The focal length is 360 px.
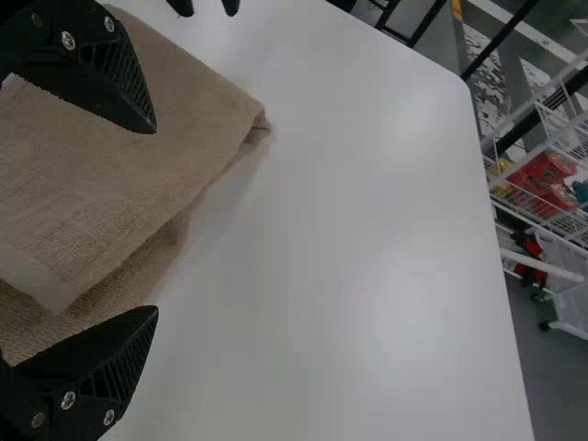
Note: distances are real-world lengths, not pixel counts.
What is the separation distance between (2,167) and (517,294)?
1917 millimetres

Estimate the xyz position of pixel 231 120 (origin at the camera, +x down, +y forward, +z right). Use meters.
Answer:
(-0.087, 0.321, -0.059)

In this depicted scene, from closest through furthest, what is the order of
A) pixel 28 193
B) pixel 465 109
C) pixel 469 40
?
pixel 28 193 < pixel 465 109 < pixel 469 40

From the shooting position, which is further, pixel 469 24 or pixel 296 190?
pixel 469 24

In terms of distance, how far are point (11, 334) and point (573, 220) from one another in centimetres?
193.7

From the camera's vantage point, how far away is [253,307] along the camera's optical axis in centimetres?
27.4

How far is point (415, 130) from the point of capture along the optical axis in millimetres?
502

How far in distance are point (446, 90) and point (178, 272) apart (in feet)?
1.797

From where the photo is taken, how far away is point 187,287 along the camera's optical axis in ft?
0.864

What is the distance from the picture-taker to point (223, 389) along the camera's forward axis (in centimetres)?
23.5

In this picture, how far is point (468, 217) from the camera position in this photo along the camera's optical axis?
17.25 inches

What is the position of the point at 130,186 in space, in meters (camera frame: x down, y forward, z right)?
(-0.022, 0.249, -0.116)

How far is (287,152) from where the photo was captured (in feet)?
1.246

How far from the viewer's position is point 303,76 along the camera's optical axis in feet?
1.537

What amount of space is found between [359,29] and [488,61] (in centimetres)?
339.9

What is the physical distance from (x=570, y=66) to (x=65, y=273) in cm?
149.4

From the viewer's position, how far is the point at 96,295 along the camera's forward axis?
0.219 meters

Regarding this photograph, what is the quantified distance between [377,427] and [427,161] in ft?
1.080

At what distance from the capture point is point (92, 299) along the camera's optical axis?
21.7cm

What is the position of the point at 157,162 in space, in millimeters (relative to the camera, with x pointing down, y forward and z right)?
(-42, 271, -106)

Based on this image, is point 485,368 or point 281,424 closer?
point 281,424

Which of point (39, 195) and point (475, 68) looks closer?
point (39, 195)

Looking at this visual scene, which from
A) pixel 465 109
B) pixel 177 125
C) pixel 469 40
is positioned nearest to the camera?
pixel 177 125
